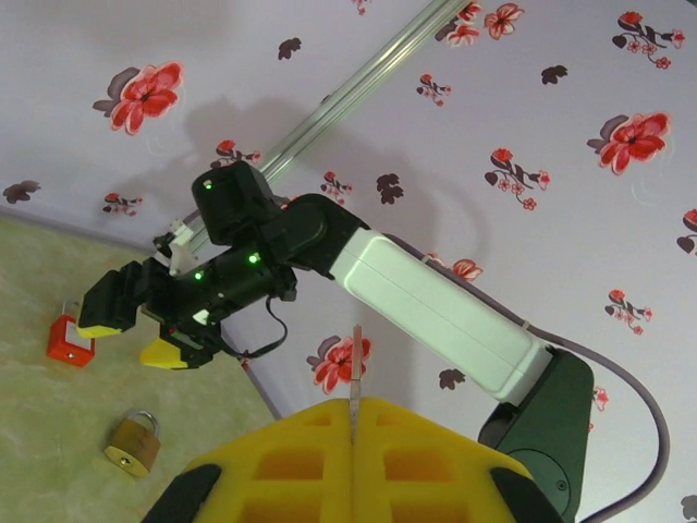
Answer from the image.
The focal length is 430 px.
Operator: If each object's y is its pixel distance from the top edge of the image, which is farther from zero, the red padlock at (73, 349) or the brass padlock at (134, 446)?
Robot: the brass padlock
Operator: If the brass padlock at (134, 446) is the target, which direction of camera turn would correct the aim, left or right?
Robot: left
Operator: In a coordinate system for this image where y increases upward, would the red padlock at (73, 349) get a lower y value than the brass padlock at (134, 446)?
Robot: no
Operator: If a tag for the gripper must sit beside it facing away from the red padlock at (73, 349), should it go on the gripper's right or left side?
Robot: right
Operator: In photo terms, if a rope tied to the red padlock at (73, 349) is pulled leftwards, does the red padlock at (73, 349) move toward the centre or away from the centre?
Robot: away from the centre
